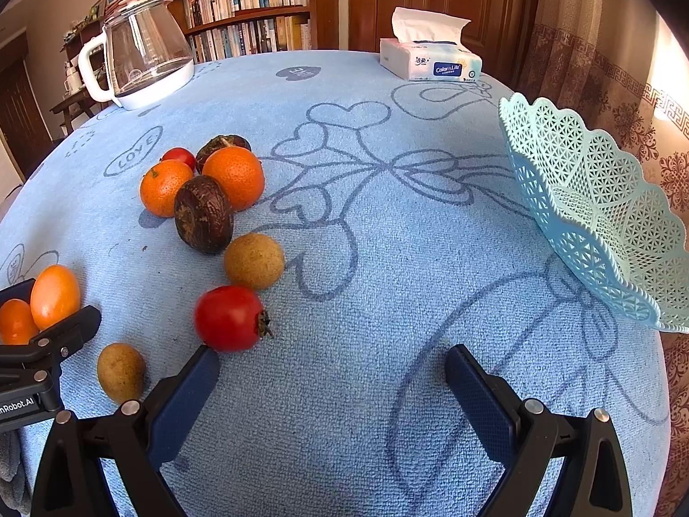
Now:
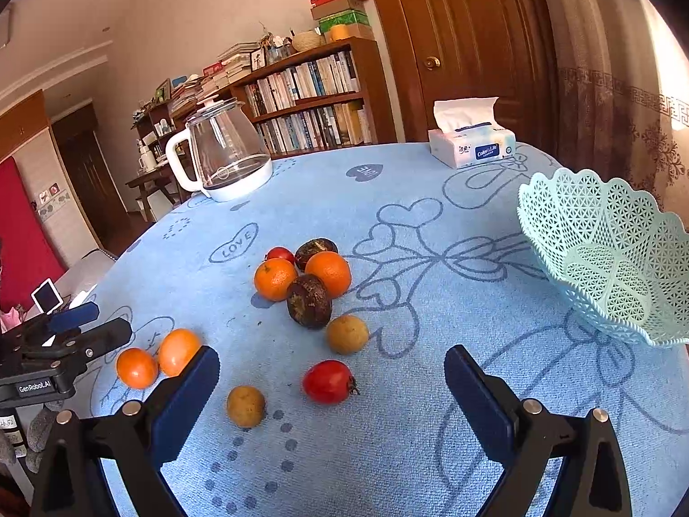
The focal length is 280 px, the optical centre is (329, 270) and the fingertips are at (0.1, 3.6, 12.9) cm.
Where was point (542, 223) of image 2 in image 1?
[519, 149]
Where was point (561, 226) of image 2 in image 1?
[537, 159]
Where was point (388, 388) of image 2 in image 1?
[314, 347]
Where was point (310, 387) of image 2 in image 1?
[199, 338]
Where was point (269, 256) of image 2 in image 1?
[164, 158]
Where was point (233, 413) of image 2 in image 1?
[103, 387]
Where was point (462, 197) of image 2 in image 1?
[415, 106]
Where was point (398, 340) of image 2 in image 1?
[327, 272]
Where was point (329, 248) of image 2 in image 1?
[238, 145]
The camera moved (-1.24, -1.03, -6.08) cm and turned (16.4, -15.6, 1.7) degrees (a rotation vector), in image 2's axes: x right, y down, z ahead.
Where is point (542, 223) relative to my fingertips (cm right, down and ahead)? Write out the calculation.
In image 1: (519, 149)
Lens distortion: too large to triangulate
Estimated depth ≈ 19.7 cm
Right of the camera ≈ 19.4 cm
Down from the camera ≈ -4.3 cm
Offset = (right, down, depth) - fingertips = (19.4, -4.3, 19.7) - (0.1, 3.6, 12.9) = (19.3, -7.9, 6.8) cm
Between the fingers? no
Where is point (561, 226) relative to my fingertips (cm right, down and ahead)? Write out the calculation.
In image 1: (537, 159)
Lens distortion: too large to triangulate
Estimated depth ≈ 20.0 cm
Right of the camera ≈ 22.7 cm
Down from the camera ≈ -4.3 cm
Offset = (right, down, depth) - fingertips = (22.7, -4.3, 20.0) - (0.1, 3.6, 12.9) = (22.6, -7.9, 7.1) cm
Between the fingers? no
